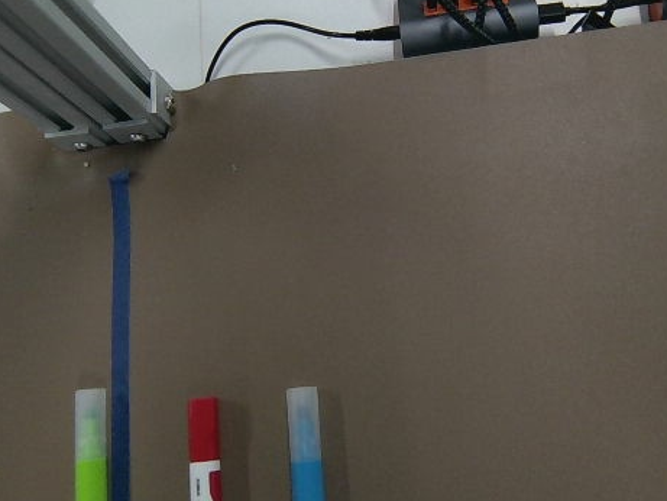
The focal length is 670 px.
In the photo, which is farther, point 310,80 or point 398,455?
point 310,80

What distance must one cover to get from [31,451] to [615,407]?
30.2 centimetres

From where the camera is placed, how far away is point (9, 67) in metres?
0.31

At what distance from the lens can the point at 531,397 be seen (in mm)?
324

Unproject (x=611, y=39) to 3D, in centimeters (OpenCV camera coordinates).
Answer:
(15.2, -11.5, 35.7)

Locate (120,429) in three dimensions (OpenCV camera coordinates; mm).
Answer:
(-112, 94, 358)

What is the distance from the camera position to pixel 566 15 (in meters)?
0.46

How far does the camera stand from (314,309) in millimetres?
353

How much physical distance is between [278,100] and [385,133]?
0.07m

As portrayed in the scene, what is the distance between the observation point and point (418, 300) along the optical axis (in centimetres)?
34.4

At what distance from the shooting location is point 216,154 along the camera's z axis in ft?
1.25

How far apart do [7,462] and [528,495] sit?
0.27 metres

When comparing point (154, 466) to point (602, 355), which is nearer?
point (602, 355)

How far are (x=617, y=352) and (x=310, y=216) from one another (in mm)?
172

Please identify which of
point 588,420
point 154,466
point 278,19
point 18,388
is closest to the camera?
point 588,420

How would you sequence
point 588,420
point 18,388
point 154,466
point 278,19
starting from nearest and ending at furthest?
point 588,420, point 154,466, point 18,388, point 278,19

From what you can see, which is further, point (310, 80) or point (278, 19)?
point (278, 19)

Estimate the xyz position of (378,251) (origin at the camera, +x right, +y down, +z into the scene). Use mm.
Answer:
(24, 0, 354)

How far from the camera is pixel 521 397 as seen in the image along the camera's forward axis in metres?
0.32

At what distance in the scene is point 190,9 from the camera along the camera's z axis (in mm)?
535

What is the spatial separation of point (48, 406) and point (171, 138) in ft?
0.53

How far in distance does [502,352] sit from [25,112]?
27.3cm

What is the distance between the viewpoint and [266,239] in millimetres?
367
